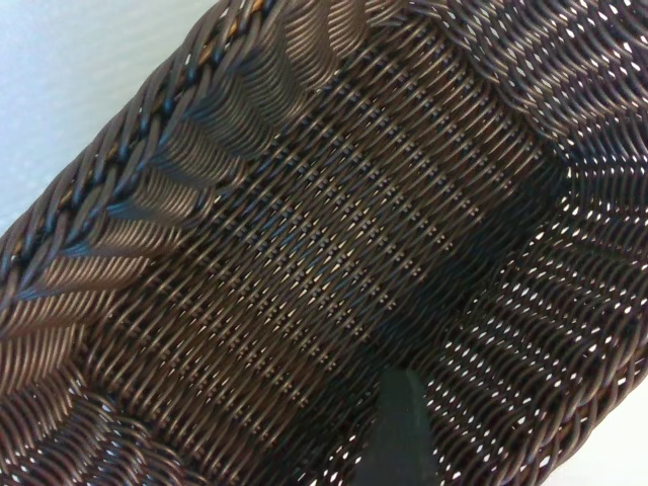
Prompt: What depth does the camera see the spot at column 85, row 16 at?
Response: Around 0.247 meters.

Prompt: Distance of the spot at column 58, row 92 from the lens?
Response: Around 0.249 meters.

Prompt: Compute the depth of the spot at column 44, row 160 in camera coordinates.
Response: Around 0.252 meters.

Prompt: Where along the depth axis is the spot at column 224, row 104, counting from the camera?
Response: Around 0.221 meters.

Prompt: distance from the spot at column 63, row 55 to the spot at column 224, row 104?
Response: Around 0.090 meters.

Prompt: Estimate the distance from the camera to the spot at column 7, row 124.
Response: Around 0.247 meters.

